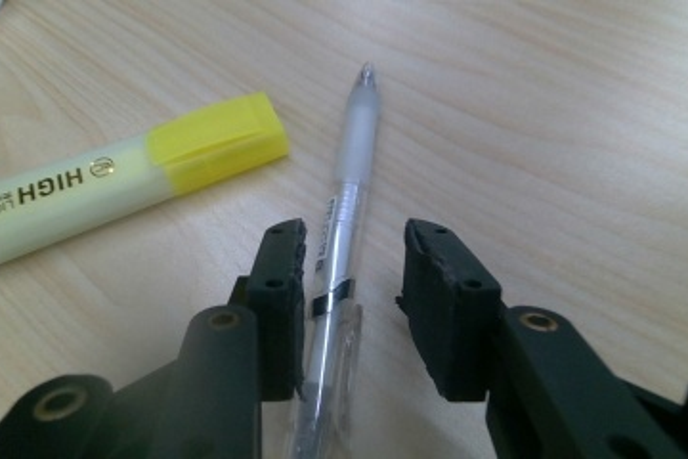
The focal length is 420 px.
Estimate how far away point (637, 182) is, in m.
0.136
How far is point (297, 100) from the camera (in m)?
0.156
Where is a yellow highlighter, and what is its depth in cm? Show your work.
Location: (94, 196)
Endpoints: (82, 155), (105, 222)
Span in pixels = sqrt((105 - 82)^2 + (222 - 155)^2) = 71 px
Physical span: about 2.2 cm
Depth = focal length * physical span / span in pixels = 420 * 2.2 / 71 = 13.0 cm
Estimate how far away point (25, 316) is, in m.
0.121
